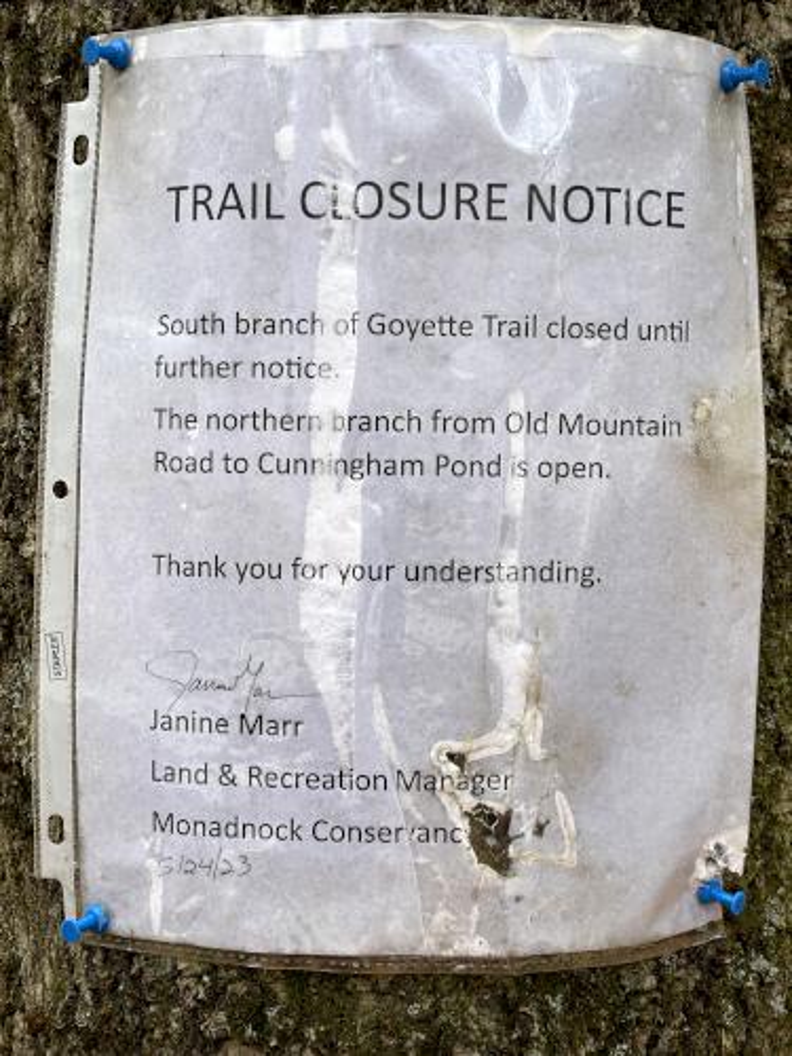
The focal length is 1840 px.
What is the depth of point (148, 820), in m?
0.560
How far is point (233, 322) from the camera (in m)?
0.549
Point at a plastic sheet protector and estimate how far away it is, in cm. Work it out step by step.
Location: (400, 491)
Edges: (383, 964), (417, 17)
Span in pixels = √((417 − 383)² + (964 − 17)²) = 948 px
Actual span ≈ 28.5 cm
Distance from the camera = focal length × actual span / span in pixels = 1840 × 28.5 / 948 = 55.3 cm
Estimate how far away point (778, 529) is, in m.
0.574
